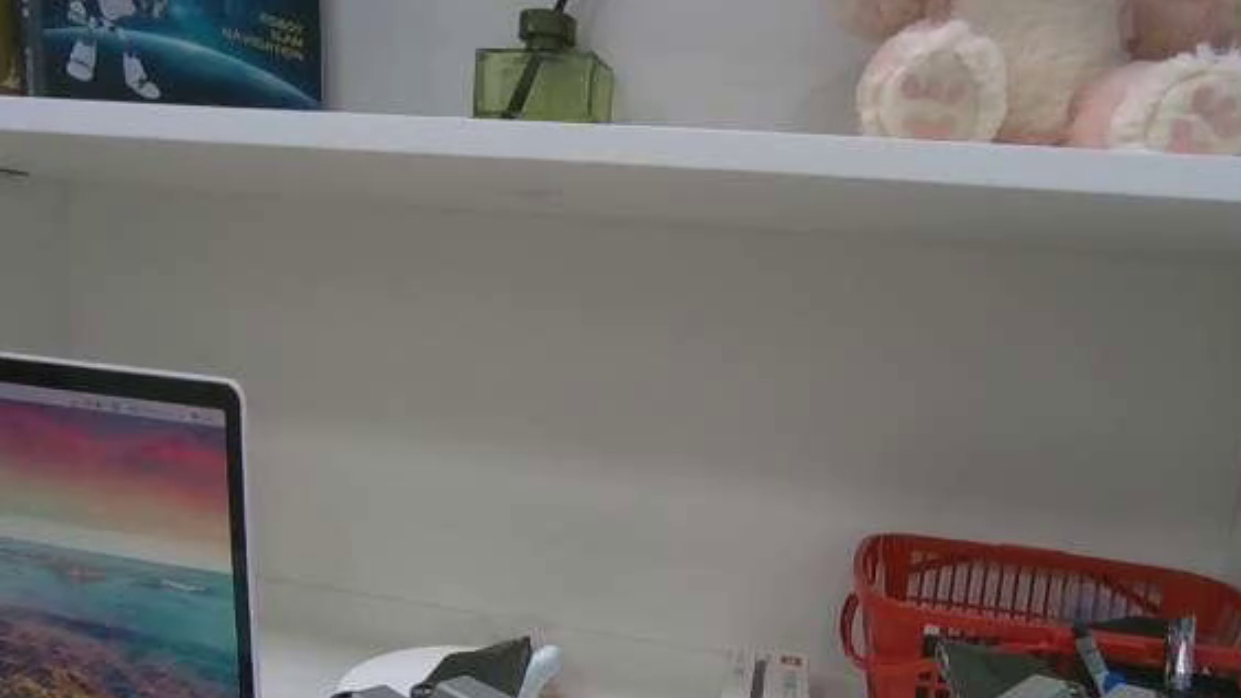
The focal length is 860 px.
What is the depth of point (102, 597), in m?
0.40
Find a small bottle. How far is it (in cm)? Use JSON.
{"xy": [544, 78], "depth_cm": 61.2}
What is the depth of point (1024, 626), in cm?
45.2
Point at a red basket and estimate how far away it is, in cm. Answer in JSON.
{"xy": [1015, 600], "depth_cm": 62.2}
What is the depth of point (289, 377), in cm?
72.7
